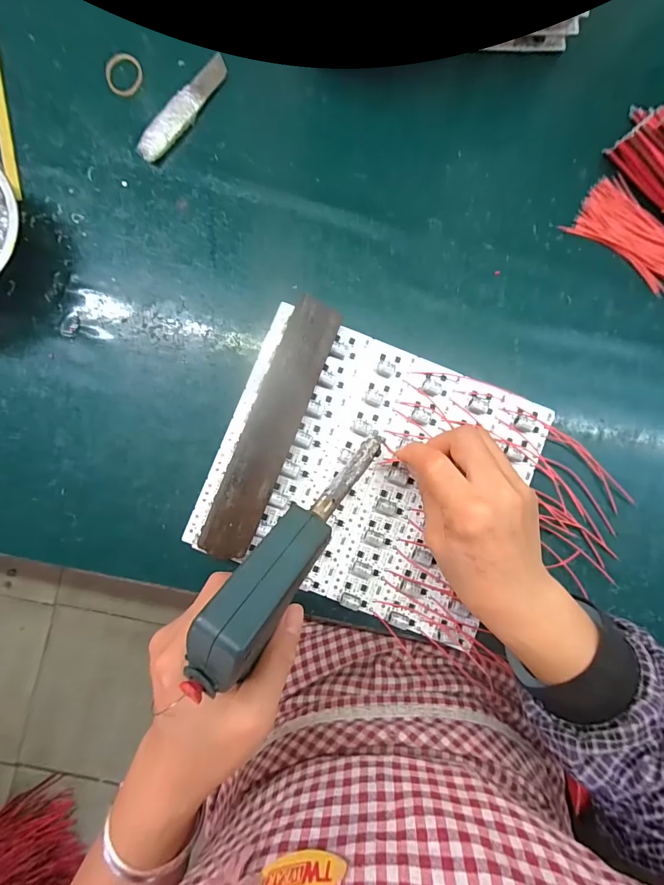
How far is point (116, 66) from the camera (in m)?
0.30
